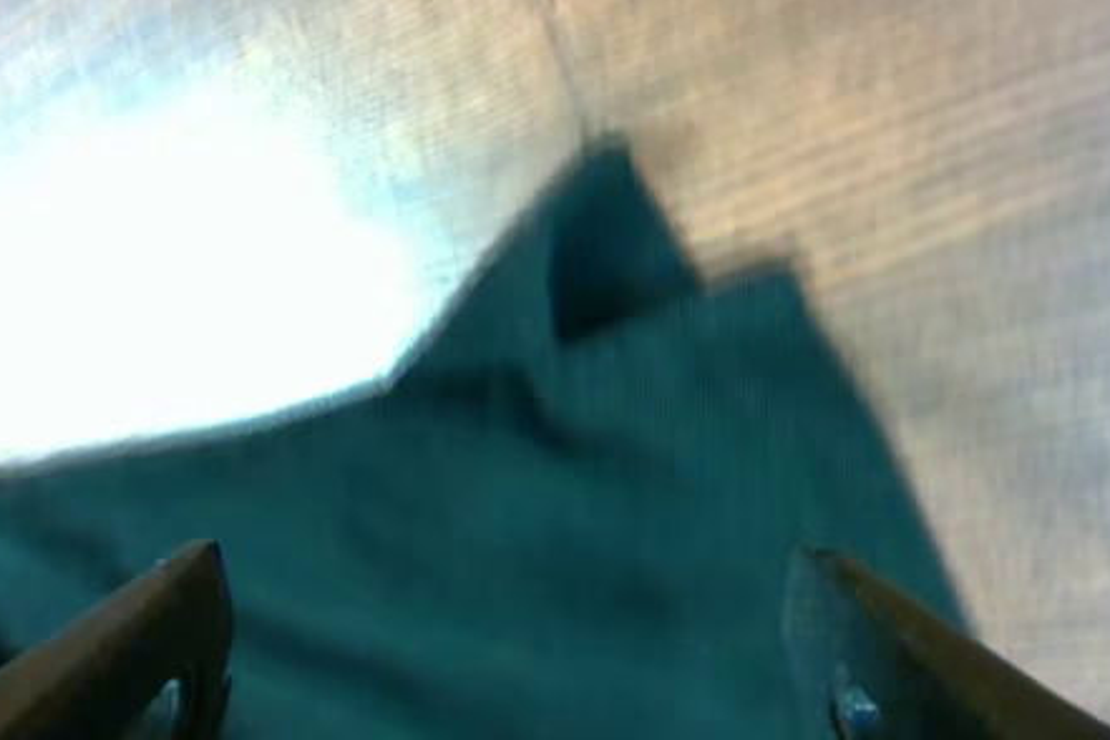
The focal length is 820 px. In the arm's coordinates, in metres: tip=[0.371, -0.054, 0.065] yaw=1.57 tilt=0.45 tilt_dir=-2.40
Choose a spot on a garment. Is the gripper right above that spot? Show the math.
Garment: pixel (514, 534)
Where the gripper would land: (644, 419)
Gap right in the picture ≈ -0.029 m
Gap up in the picture ≈ -0.029 m
Picture right, in the arm's axes = (cos(yaw), sin(yaw)) = (cos(1.57), sin(1.57)) = (0.001, 1.000)
Picture up, in the arm's axes = (-sin(yaw), cos(yaw)) = (-1.000, 0.001)
Move = gap right × picture right + gap up × picture up = -0.029 × (0.001, 1.000) + (-0.029) × (-1.000, 0.001) = (0.029, -0.029) m
New position = tip + move = (0.371, -0.054) + (0.029, -0.029) = (0.400, -0.083) m
Distance to move = √(0.029² + (-0.029)²) = 0.041 m
Lined up (within 0.02 m)? 0.041 ≥ 0.02, so no
